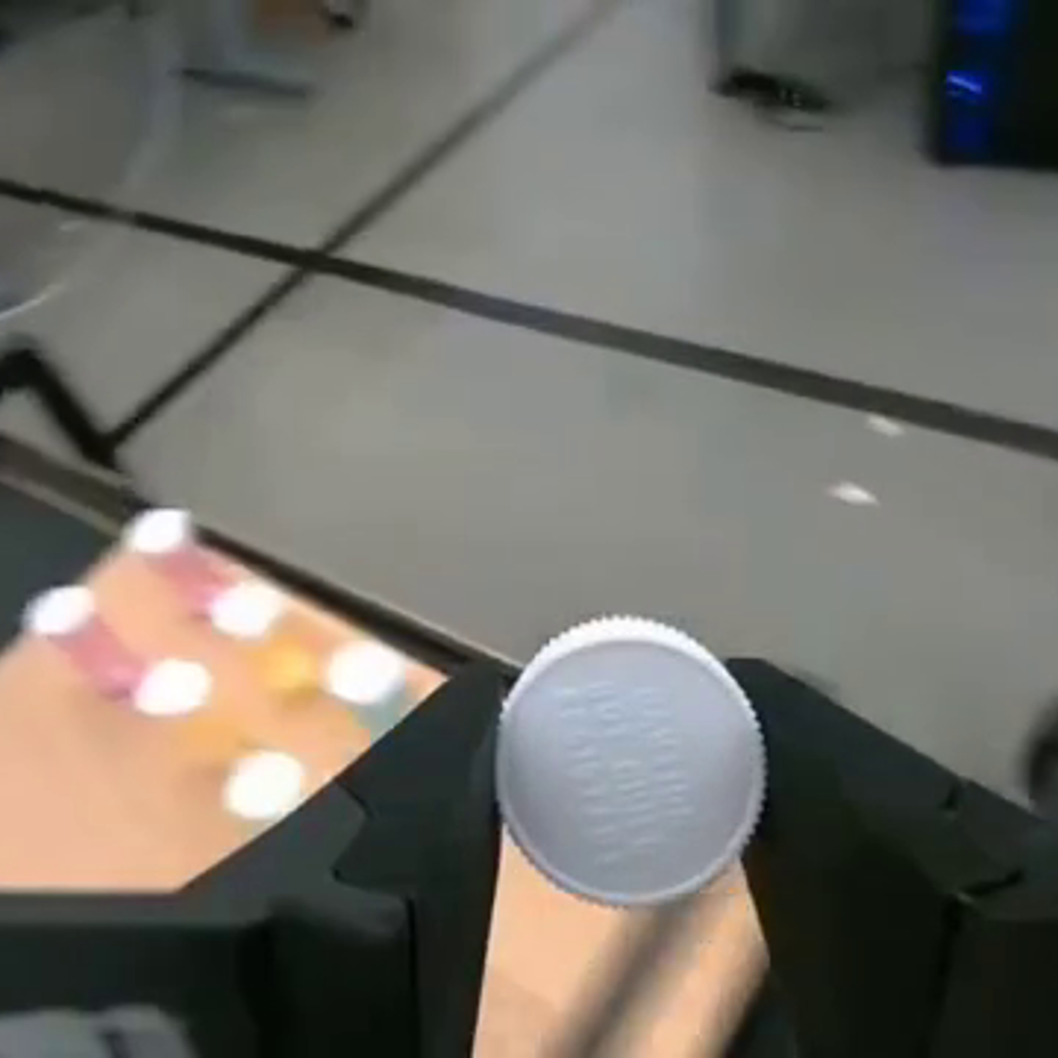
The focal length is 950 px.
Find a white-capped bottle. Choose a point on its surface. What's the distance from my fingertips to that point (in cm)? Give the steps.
Where the fingertips would meet: at (607, 696), depth ≈ 10.9 cm
White-capped bottle: at (633, 753), depth ≈ 8.8 cm
Ahead = object depth − fingertip depth = 8.8 − 10.9 = -2.1 cm
Right of the fingertips ≈ 0.0 cm
Down from the fingertips ≈ 0.2 cm
Distance = √(ahead² + right² + down²) = √((-2.1)² + 0.0² + 0.2²) = 2.1 cm
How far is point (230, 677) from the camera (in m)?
0.474
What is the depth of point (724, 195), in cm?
228.8
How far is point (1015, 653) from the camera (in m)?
1.379
